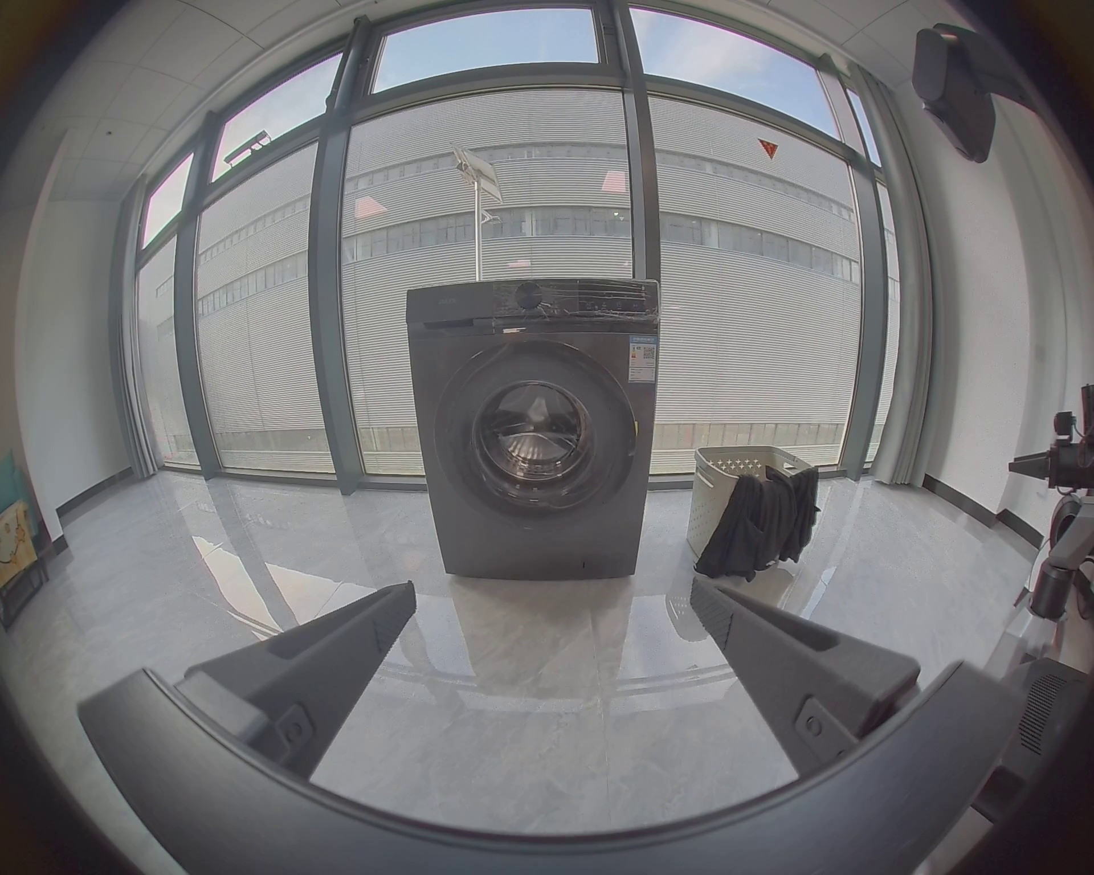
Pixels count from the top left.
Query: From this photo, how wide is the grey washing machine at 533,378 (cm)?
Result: Best guess: 55.2 centimeters.
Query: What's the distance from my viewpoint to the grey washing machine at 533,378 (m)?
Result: Looks like 0.622 meters.
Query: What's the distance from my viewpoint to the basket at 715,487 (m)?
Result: 0.761 meters from the camera.
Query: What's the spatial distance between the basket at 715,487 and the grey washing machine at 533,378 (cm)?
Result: Just about 58.9 centimeters.
